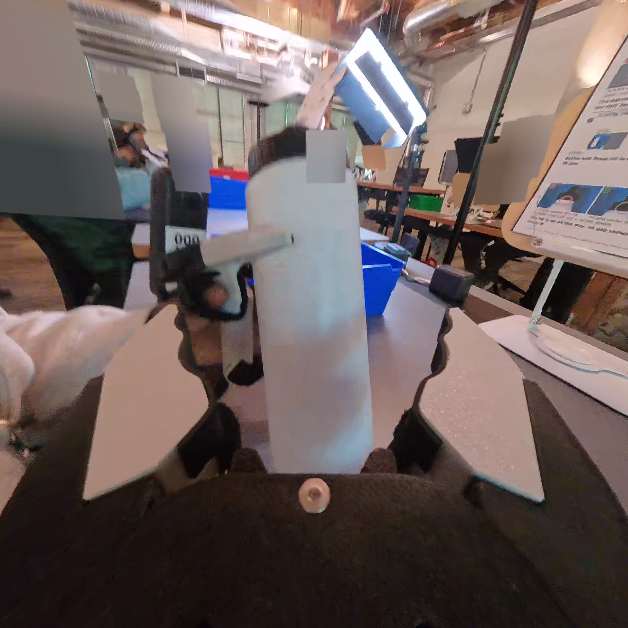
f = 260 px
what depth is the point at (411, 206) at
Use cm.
~234.8 cm
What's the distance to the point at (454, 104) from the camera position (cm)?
~461.5 cm
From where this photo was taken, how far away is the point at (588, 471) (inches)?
~2.3 in
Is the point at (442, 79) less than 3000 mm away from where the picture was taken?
nope
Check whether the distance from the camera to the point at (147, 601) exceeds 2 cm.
yep
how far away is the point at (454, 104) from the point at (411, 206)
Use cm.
~387.8 cm
